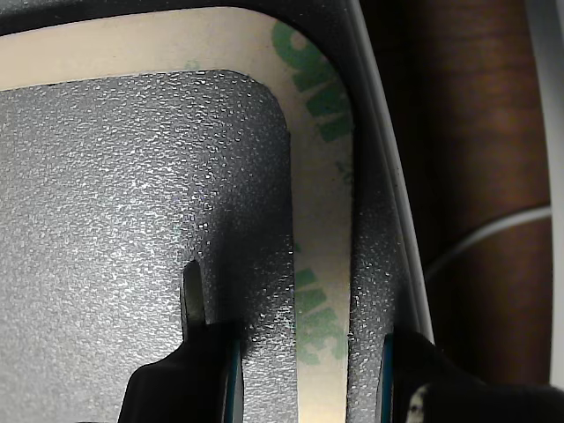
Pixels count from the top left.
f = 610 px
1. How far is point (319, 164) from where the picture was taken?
around 10.4 cm
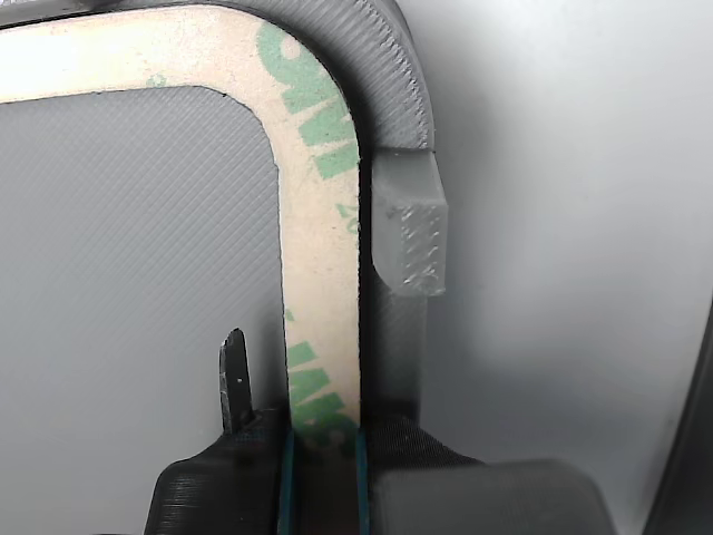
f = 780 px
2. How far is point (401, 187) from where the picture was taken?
around 9.6 cm
